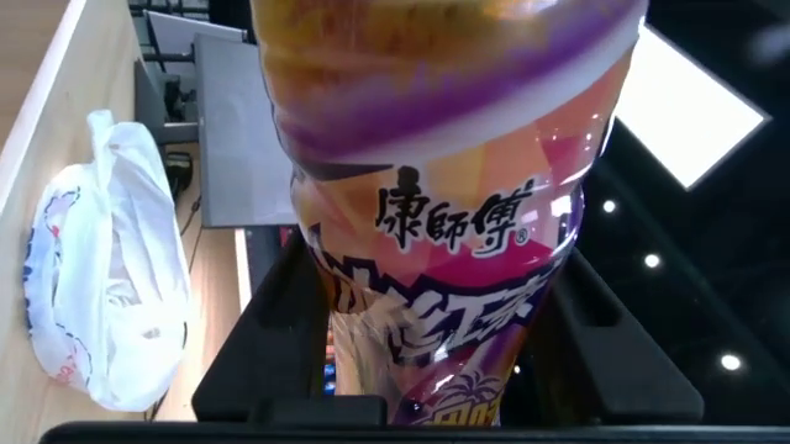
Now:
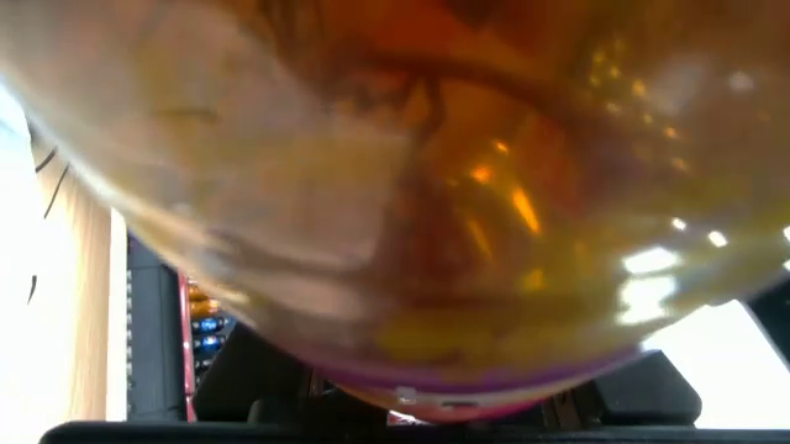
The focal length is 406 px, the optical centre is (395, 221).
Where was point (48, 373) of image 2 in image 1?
hidden
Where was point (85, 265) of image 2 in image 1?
[222, 314]
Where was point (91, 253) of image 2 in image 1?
[226, 303]
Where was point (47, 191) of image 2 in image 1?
[188, 255]
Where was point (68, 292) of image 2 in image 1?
[211, 340]
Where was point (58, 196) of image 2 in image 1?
[196, 258]
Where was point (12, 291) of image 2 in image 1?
[173, 333]
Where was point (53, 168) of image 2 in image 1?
[190, 234]
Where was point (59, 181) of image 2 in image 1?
[196, 245]
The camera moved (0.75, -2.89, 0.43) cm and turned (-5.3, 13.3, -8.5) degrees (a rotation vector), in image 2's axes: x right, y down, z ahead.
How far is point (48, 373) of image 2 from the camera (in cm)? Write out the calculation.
In image 1: hidden, so can't triangulate
Depth ~ 63.3 cm
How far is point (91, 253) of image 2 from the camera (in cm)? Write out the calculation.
In image 1: (226, 303)
Lens distortion: small
Corrected for the turn = (226, 303) rotated by (5.3, -13.3, 8.5) degrees = (95, 237)
Shift in y = 237 - 253 = -16 px
Pixels from centre = 237 - 221 = 16 px
Depth = (focal length * move down - pixels from centre * move ahead) / shift = (406 * (-2.89) - 16 * 0.43) / (-16) = (-1173.34 - 6.88) / (-16) = -1180.22 / (-16) = 73.8 cm
